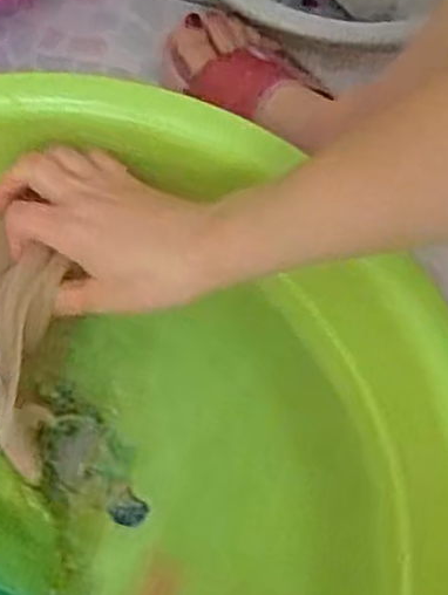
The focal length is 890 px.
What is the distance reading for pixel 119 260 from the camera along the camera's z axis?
46.1cm

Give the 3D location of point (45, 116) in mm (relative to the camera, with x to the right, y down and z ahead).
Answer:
(-105, -106, 504)

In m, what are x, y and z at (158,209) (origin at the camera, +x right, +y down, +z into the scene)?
(-0.035, -0.047, 0.464)

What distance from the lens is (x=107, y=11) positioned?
743mm

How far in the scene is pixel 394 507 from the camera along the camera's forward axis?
1.756ft

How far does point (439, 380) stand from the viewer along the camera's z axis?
50.5cm

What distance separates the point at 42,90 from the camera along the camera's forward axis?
49.8 centimetres

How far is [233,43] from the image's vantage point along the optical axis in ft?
2.24

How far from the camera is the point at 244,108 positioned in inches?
27.32

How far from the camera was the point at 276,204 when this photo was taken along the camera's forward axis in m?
0.41

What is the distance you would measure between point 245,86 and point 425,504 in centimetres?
33.7

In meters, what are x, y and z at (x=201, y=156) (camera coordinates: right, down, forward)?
(-0.014, -0.083, 0.511)

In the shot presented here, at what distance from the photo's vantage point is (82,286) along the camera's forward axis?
1.534ft
